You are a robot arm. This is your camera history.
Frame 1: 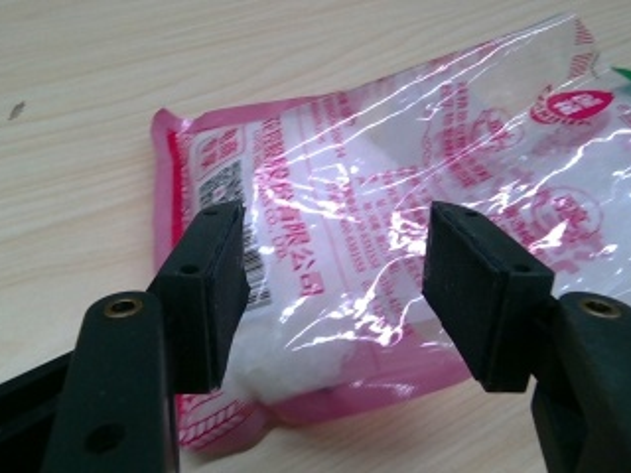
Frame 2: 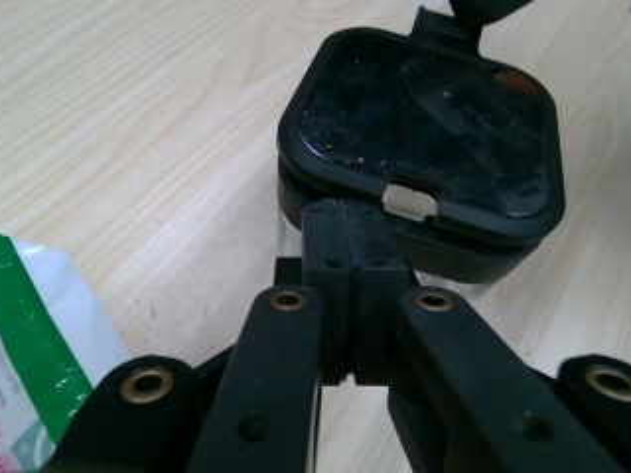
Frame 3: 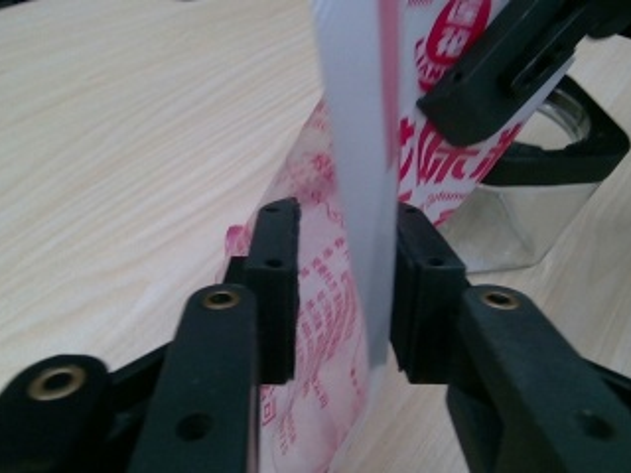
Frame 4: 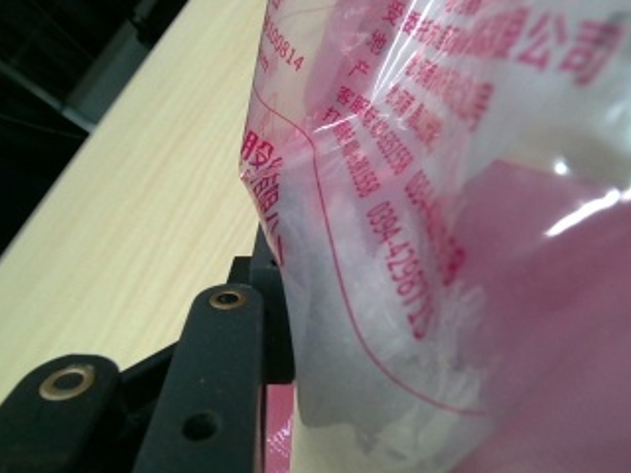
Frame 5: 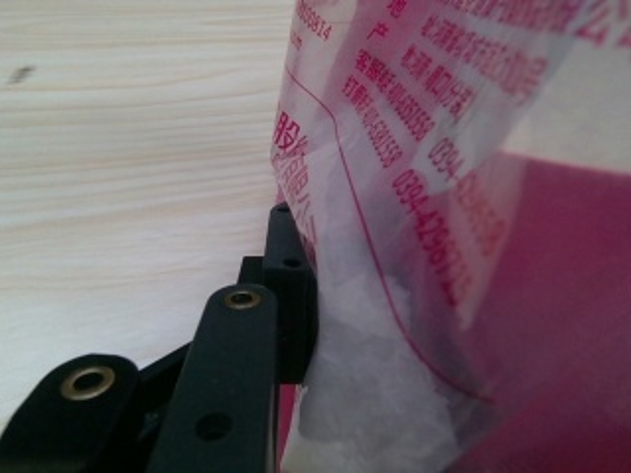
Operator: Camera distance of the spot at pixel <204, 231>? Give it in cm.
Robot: ~16.4 cm
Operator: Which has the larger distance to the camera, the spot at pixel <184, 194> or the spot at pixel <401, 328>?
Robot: The spot at pixel <184, 194>
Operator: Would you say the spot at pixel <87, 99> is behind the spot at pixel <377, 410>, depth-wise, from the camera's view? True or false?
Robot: True
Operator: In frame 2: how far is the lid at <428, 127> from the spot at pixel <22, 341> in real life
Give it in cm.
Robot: ~11.9 cm
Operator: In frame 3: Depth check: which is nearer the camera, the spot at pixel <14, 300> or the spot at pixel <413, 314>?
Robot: The spot at pixel <413, 314>
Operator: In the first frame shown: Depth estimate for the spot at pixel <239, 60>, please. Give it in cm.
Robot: ~26.8 cm
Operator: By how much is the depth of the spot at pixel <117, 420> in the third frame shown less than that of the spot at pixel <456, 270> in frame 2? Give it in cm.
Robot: 5.4 cm
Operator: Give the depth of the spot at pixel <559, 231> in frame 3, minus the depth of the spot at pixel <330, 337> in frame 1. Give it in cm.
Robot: 8.0 cm
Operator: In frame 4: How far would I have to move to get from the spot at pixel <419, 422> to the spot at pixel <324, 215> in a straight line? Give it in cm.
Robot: ~4.5 cm
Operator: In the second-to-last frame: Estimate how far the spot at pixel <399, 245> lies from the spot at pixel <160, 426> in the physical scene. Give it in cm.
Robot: ~5.3 cm
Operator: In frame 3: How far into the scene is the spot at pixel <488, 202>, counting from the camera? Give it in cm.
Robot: ~18.7 cm
